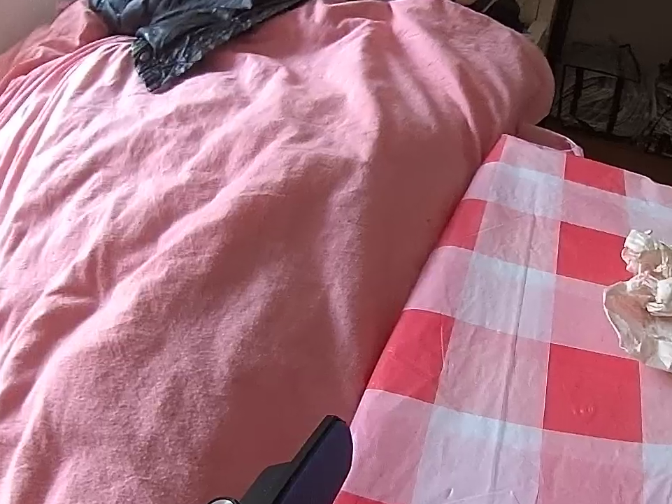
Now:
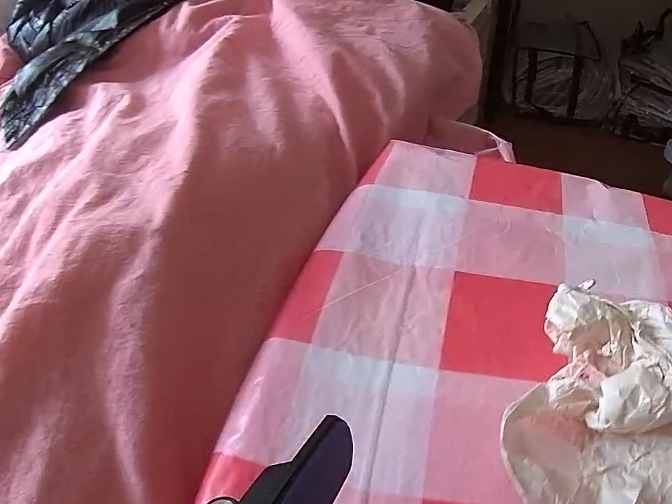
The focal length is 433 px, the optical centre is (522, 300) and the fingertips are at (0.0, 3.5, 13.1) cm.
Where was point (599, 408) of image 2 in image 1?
[656, 297]
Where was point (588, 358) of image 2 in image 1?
[648, 273]
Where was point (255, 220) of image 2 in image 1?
[425, 172]
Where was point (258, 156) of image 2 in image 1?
[421, 130]
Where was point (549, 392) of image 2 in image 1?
[627, 286]
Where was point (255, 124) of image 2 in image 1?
[412, 107]
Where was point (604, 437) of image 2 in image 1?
[657, 321]
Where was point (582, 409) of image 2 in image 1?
[645, 300]
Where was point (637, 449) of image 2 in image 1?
out of view
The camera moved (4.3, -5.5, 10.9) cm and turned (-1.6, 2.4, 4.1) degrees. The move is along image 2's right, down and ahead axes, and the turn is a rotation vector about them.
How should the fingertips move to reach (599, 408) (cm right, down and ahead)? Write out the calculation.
In image 1: (656, 297)
Lens distortion: small
Without the rotation = (656, 297) rotated by (1.6, -2.4, -4.1) degrees = (636, 276)
Parallax in y = 276 - 408 = -132 px
Pixels from centre = 276 - 300 = -24 px
Depth = (focal length * move down - pixels from centre * move ahead) / parallax = (433 * (-5.5) - (-24) * 10.9) / (-132) = (-2381.5 - (-261.6)) / (-132) = -2119.9 / (-132) = 16.1 cm
Right of the camera ~ 3.0 cm
Down from the camera ~ 4.2 cm
From the fingertips = (right, down, depth) - fingertips = (3.0, 4.2, 16.1) - (0.0, 3.5, 13.1) = (3.0, 0.7, 3.0) cm
Would closing now pinch that exact spot? no
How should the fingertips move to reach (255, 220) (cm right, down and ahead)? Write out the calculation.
In image 1: (425, 172)
Lens distortion: too large to triangulate
Estimated depth ~ 18.2 cm
Right of the camera ~ -13.2 cm
Down from the camera ~ -3.9 cm
From the fingertips = (right, down, depth) - fingertips = (-13.2, -3.9, 18.2) - (0.0, 3.5, 13.1) = (-13.2, -7.4, 5.1) cm
Would closing now pinch that exact spot? no
